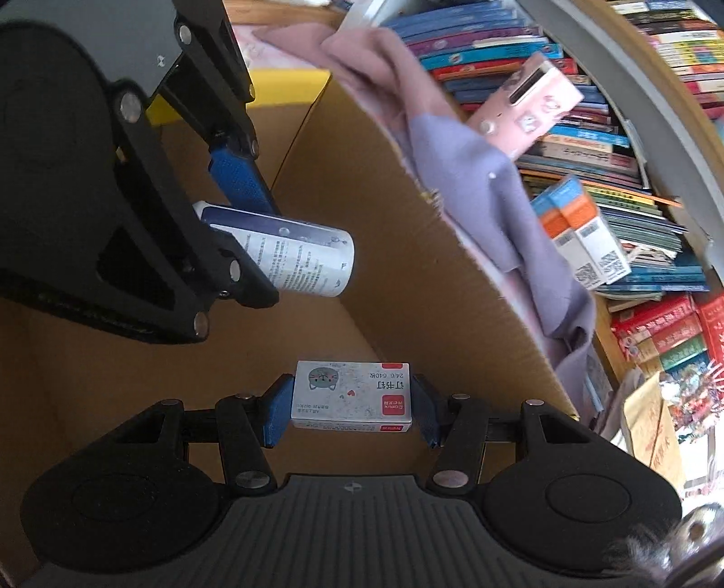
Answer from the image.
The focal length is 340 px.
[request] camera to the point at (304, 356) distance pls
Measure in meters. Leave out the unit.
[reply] 0.216
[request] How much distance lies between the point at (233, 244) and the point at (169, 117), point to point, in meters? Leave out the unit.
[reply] 0.083
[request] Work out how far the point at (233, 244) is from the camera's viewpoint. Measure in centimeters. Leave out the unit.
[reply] 10.5
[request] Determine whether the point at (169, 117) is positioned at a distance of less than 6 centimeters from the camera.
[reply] no
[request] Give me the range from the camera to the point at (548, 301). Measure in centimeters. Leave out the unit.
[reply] 33.9
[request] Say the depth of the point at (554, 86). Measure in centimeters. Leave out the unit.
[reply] 27.7
